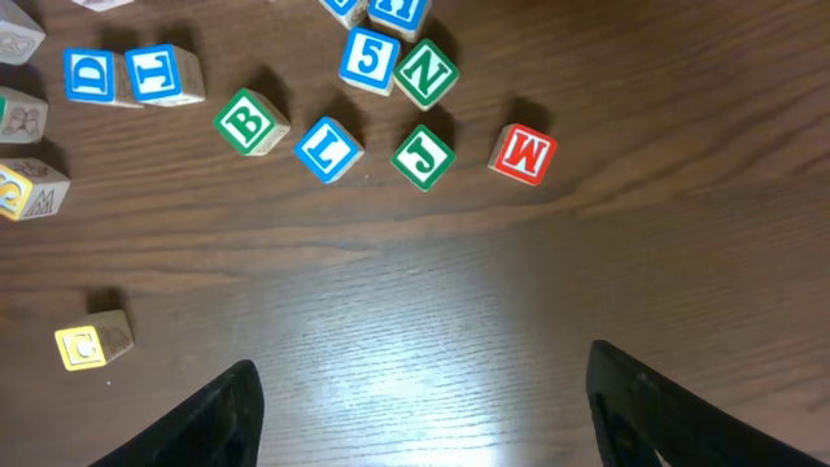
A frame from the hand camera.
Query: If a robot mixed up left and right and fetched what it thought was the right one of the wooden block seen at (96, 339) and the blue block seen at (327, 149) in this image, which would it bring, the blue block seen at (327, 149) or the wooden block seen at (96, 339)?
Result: the wooden block
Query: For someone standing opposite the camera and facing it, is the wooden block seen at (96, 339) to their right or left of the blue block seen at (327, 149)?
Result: right
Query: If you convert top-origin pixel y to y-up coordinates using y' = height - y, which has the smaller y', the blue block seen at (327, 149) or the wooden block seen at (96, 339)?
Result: the wooden block
